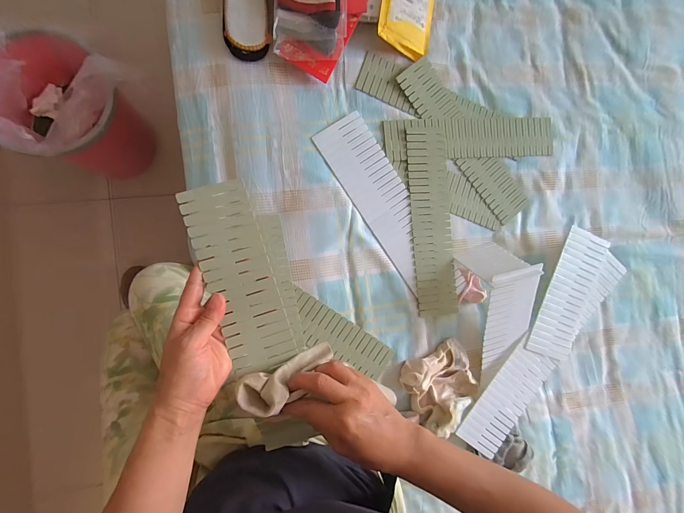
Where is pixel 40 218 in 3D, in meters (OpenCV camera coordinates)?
(-0.922, -0.115, 0.940)

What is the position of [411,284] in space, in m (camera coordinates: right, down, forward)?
(0.118, 0.048, 0.520)

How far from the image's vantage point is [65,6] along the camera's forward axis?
873 millimetres

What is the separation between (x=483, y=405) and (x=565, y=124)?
1.713 ft

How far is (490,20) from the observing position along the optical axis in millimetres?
552

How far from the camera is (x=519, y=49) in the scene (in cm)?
55.9

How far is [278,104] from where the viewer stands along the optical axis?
1.581 feet

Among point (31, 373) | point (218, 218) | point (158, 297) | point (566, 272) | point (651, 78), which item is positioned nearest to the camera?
point (218, 218)

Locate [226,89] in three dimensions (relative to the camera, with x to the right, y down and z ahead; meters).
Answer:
(-0.178, -0.257, 0.473)

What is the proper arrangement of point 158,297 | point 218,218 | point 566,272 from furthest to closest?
point 566,272 → point 158,297 → point 218,218

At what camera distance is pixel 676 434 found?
0.601 m

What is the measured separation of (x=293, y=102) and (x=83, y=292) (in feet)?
3.253

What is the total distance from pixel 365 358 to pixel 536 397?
336mm

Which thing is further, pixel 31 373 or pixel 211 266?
pixel 31 373

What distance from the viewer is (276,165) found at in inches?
18.91

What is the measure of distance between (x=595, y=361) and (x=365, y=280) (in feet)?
1.605

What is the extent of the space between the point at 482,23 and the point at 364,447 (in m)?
0.692

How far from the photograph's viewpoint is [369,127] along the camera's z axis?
514 millimetres

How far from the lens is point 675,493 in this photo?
0.597 m

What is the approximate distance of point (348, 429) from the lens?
0.959 ft

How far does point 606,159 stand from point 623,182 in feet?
0.184

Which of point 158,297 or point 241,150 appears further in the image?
point 241,150

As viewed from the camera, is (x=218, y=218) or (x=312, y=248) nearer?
(x=218, y=218)
